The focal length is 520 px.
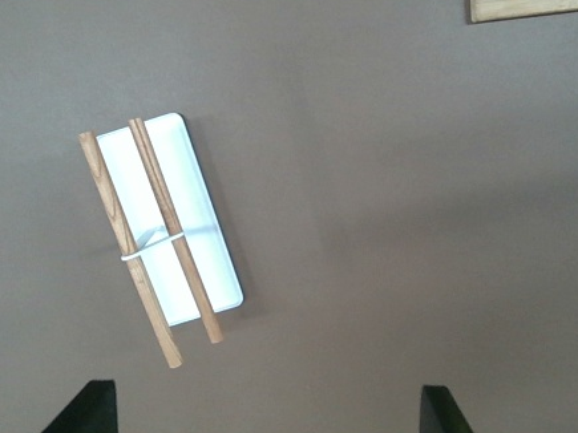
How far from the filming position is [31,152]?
1.951 feet

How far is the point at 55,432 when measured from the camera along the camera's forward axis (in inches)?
4.76

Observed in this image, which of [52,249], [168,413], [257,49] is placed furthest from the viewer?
[168,413]

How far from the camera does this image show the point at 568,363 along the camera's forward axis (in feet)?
2.173

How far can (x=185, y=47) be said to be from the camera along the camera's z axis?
1.893ft

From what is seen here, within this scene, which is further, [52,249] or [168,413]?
[168,413]

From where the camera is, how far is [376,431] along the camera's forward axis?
2.210 ft

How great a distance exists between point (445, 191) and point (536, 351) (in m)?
0.248

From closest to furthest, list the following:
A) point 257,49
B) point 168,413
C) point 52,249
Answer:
point 257,49, point 52,249, point 168,413

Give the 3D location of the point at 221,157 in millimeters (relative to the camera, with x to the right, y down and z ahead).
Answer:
(-78, -69, 601)

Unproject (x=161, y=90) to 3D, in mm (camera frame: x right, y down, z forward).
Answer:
(-144, -142, 585)

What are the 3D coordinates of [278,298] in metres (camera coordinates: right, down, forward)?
(-0.013, 0.101, 0.635)

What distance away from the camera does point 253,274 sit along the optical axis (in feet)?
2.064

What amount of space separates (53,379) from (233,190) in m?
0.331

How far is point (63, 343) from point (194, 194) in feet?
0.825

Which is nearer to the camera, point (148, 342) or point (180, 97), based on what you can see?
point (180, 97)

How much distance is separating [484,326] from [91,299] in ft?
1.614

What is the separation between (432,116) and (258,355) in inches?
14.22

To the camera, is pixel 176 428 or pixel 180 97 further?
pixel 176 428

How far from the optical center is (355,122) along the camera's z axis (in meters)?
0.597

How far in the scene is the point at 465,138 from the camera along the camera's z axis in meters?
0.603

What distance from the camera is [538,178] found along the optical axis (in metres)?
0.615

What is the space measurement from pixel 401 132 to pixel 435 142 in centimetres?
4.2
